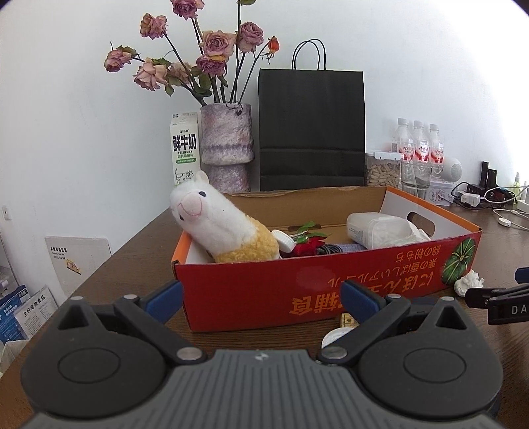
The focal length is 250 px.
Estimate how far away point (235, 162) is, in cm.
56.6
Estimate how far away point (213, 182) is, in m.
0.603
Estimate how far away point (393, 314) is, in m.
0.078
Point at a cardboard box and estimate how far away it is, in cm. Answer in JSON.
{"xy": [243, 295], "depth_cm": 18.4}
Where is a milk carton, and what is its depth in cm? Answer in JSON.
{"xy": [184, 124], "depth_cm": 56.3}
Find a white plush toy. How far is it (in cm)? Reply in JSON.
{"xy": [232, 236], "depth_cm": 21.7}
